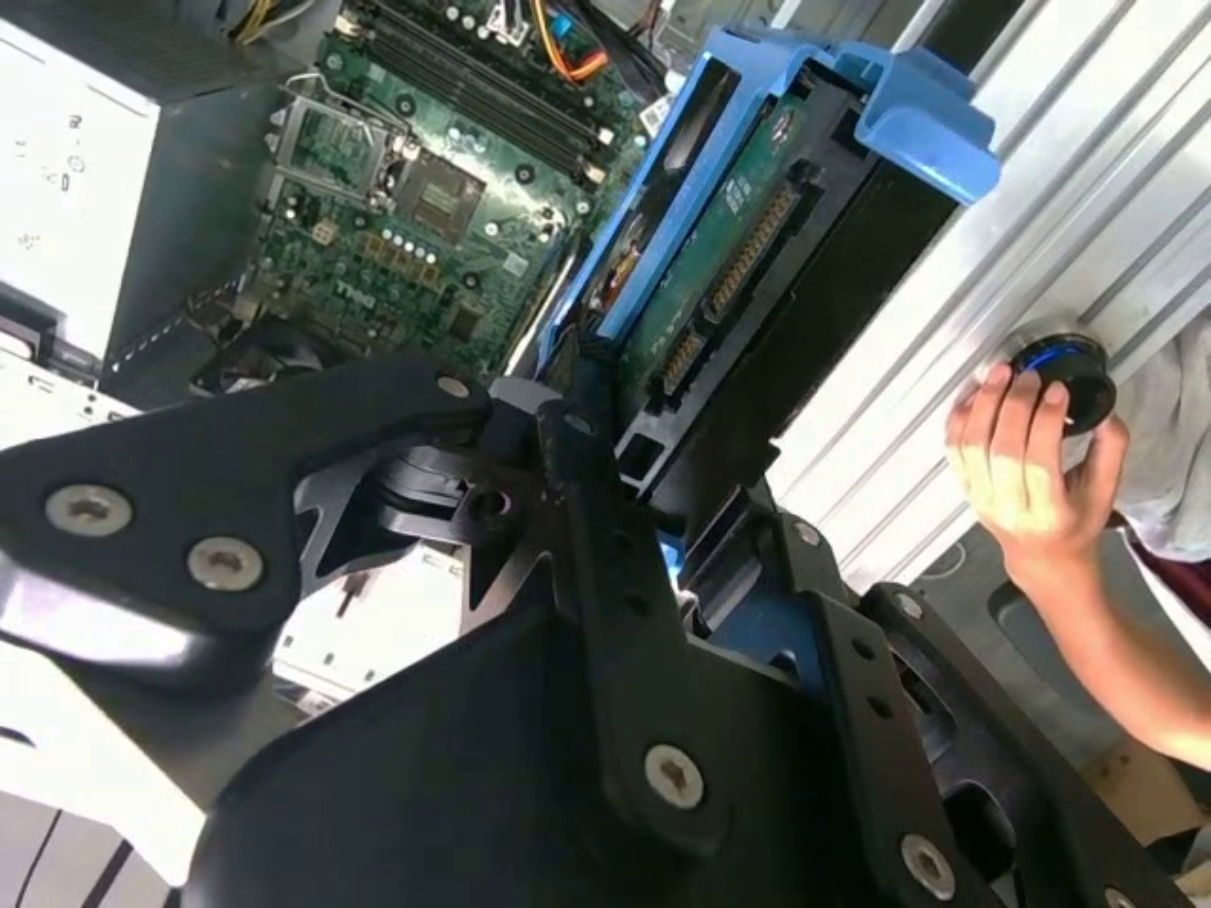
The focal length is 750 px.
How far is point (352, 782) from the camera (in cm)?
5.9
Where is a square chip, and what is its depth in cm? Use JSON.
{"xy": [439, 193], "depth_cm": 44.1}
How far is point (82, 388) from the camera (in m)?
0.348
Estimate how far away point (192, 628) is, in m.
0.061
